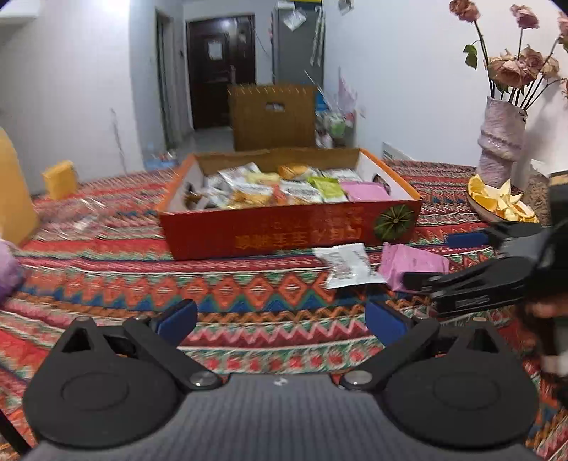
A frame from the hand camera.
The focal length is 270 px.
Input: For the spot at x=217, y=47 and the spot at x=193, y=189, whose distance to the camera is larger?
Output: spot at x=217, y=47
Input: Less than 8 m from the camera: is that where the spot at x=173, y=114 is? Return a boolean.
Output: True
Input: What is the Euclidean distance between the spot at x=97, y=57 and the spot at x=193, y=189? Measure in m. No need to be exact.
Output: 2.7
Input: How far away does the spot at x=244, y=223 sit from the point where this was shot? Measure in m. No need to be exact.
Output: 0.3
